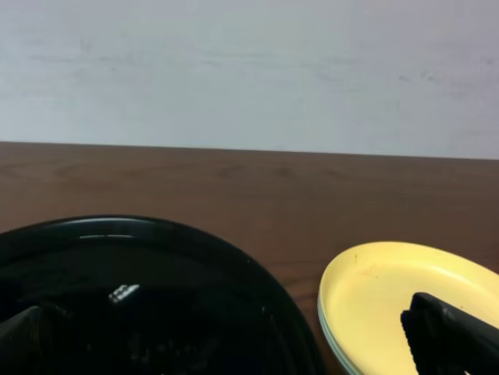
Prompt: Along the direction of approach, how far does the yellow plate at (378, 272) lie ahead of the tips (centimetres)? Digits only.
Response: 21.4

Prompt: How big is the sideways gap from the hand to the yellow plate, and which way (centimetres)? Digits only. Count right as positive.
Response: 15.3

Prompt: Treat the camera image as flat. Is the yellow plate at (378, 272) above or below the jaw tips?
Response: above

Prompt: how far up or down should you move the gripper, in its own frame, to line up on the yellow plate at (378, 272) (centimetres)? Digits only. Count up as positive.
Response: -13.7

